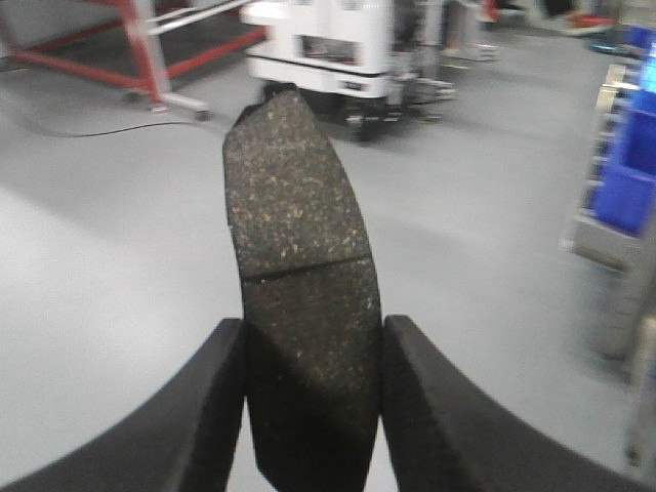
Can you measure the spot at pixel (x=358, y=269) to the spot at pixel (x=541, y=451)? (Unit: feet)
0.2 feet.
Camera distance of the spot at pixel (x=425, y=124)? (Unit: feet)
8.0 feet.
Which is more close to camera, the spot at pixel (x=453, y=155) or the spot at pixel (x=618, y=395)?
The spot at pixel (x=618, y=395).
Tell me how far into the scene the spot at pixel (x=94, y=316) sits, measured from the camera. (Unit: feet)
5.0 feet.
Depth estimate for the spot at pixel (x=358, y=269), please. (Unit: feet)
0.4 feet.
